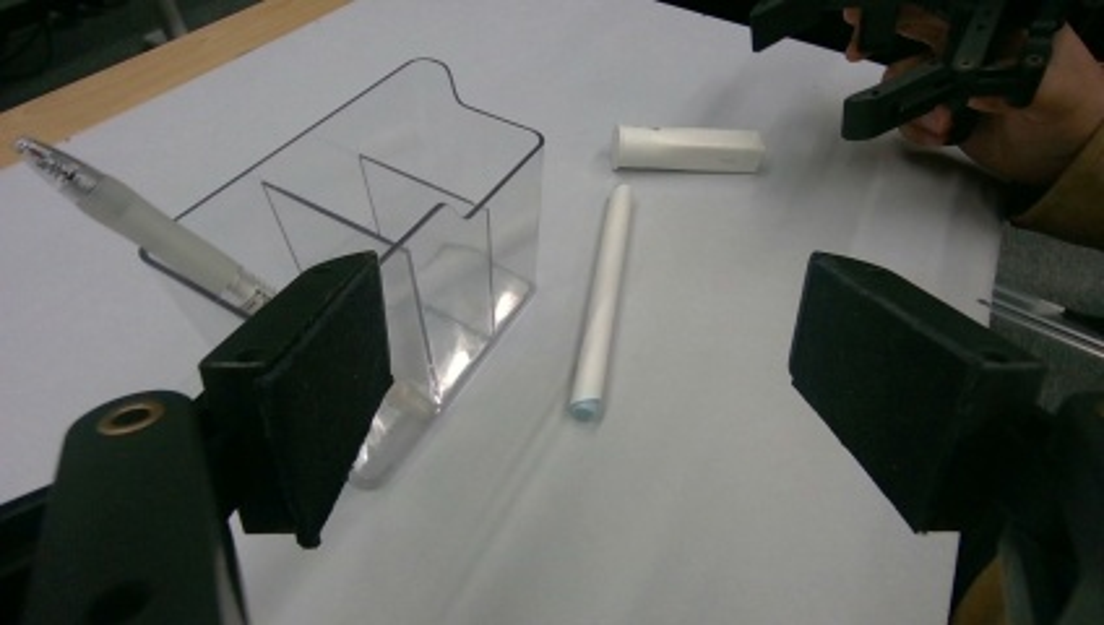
From the camera's viewpoint, the closer of the cap at <686, 149> and the barrel at <600, 300> is the barrel.
A grasp on the cap at <686, 149> requires a jaw opening of about 2.4 cm.
Lengthwise, the cap at <686, 149> comes in at around 9.1 cm.
